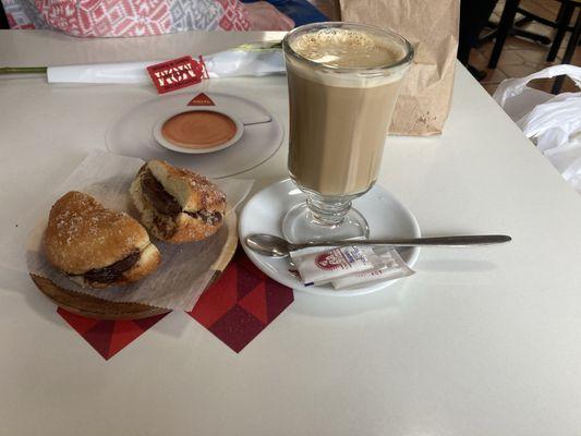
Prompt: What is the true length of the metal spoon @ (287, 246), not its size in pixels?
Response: Somewhere around 19.1 centimetres.

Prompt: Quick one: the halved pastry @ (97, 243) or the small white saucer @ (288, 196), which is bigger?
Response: The small white saucer, I'd say.

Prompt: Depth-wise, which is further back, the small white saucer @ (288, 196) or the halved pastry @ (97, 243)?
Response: Farther: the small white saucer

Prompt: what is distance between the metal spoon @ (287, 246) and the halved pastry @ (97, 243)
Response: It's about 13.4 centimetres.

